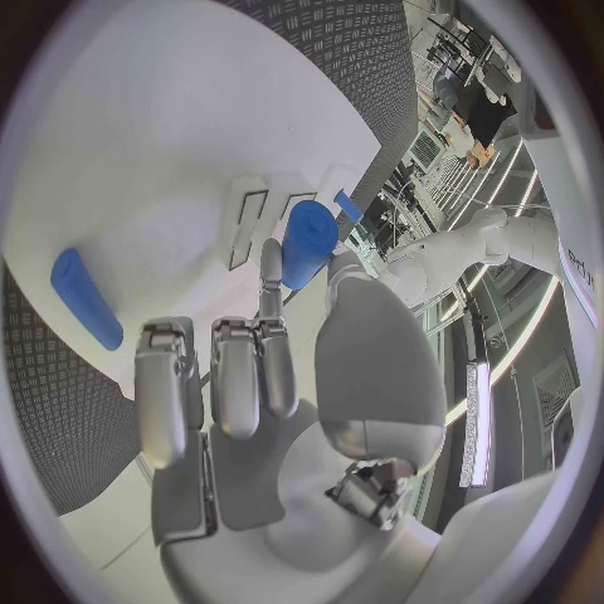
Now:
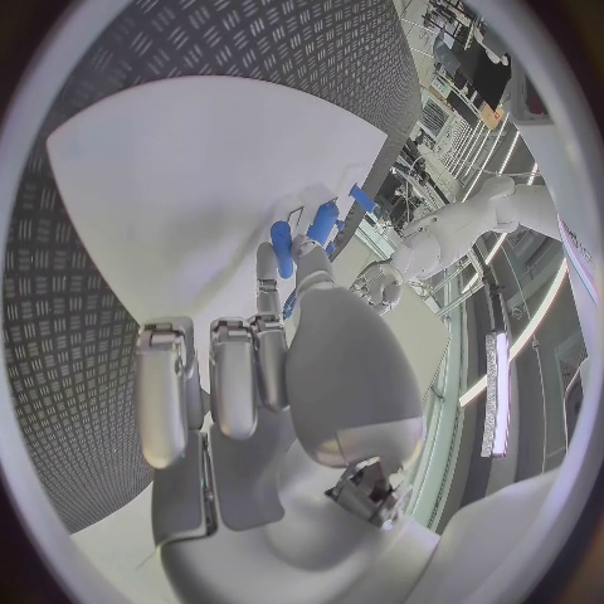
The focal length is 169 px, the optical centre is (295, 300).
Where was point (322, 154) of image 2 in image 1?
[312, 137]
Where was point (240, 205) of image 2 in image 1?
[207, 165]
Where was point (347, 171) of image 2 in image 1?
[333, 170]
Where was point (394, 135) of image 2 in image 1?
[388, 148]
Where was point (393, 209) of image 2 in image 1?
[378, 233]
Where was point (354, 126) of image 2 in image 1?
[349, 120]
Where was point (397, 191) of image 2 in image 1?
[383, 216]
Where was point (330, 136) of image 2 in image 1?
[322, 119]
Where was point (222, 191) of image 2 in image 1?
[184, 139]
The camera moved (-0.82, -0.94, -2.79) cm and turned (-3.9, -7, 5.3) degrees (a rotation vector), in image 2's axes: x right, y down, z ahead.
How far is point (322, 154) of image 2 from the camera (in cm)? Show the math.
Match in image 1: (312, 137)
Lens distortion: too large to triangulate
Estimated depth: about 13.7 cm
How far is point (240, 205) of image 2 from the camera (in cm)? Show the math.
Match in image 1: (207, 165)
Lens distortion: too large to triangulate
Estimated depth: about 10.5 cm
